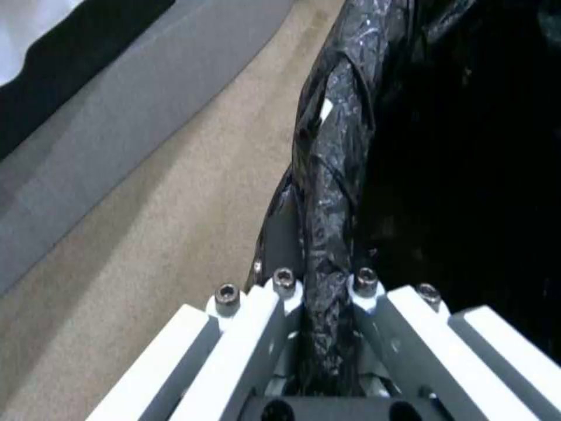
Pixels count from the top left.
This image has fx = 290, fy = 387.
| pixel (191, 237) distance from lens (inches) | 20.8 |
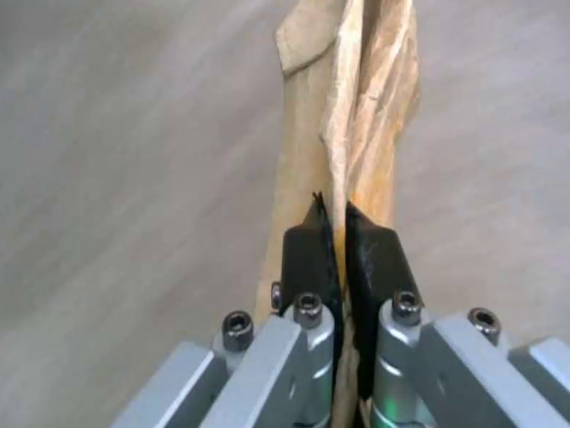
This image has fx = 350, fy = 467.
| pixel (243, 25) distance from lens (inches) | 16.0 |
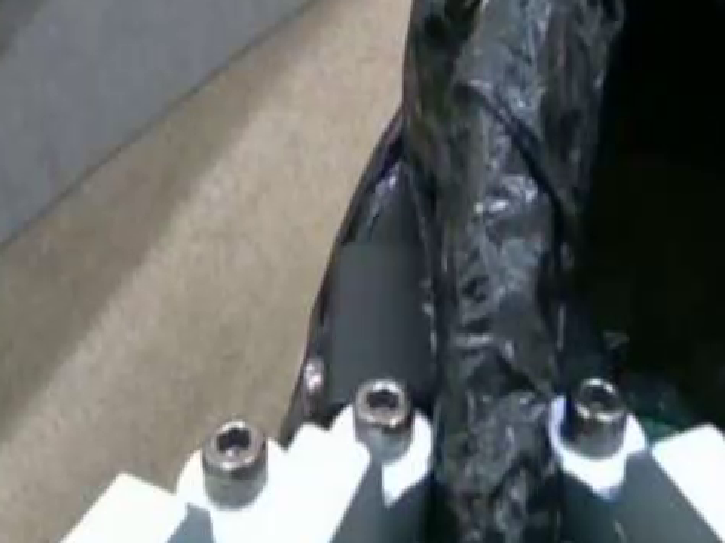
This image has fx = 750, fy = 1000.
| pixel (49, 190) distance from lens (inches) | 23.3 |
